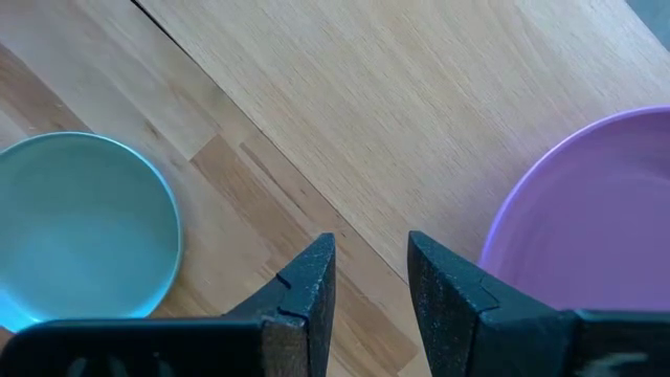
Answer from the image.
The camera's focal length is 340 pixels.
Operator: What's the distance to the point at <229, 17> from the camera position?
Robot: approximately 6.9 inches
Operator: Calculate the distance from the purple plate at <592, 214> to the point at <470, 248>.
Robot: approximately 2.8 inches
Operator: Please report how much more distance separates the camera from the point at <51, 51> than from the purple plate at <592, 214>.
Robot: approximately 4.7 inches
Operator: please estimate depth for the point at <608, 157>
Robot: approximately 6.9 inches
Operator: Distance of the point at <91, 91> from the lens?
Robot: approximately 12.2 inches
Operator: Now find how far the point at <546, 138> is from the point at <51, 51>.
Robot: approximately 16.1 inches
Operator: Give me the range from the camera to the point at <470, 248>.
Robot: approximately 7.3 inches
